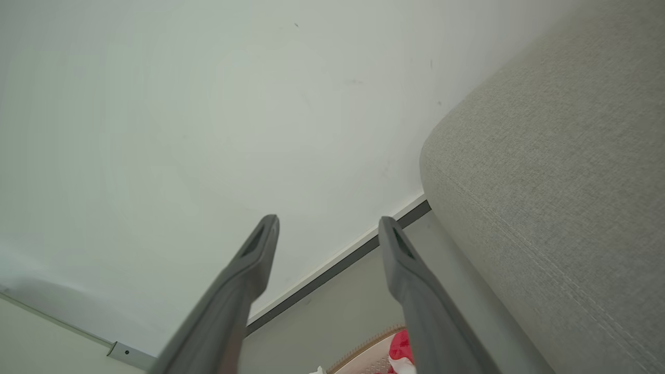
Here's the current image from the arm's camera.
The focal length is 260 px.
<question>What's the distance to pixel (594, 230) from the camera position, in inches? Format: JSON</question>
<answer>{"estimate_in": 6.7}</answer>
<question>20 inches: is pixel (107, 354) farther than that from the camera? Format: JSON</question>
<answer>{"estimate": true}</answer>
<question>Length of the straight line joining pixel (107, 354) and pixel (381, 337), in inches? Format: JSON</question>
<answer>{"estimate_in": 34.5}</answer>
<question>In three-dimensional space, how far apart are pixel (524, 316) and pixel (259, 53), in inches? Format: JSON</question>
<answer>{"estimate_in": 24.5}</answer>
<question>What's the z-distance of pixel (524, 316) from the camera, in inches? Format: JSON</question>
<answer>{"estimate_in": 9.0}</answer>
<question>How far into the scene is pixel (381, 337), counting from the camera, in inches? Format: JSON</question>
<answer>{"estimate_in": 18.3}</answer>
<question>I need the actual distance from pixel (345, 317) to pixel (594, 230), not the on-screen one. In inches, please. Format: JSON</question>
<answer>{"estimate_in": 26.1}</answer>
<question>What's the camera's distance to pixel (259, 53), in inches? Format: JSON</question>
<answer>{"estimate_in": 20.9}</answer>
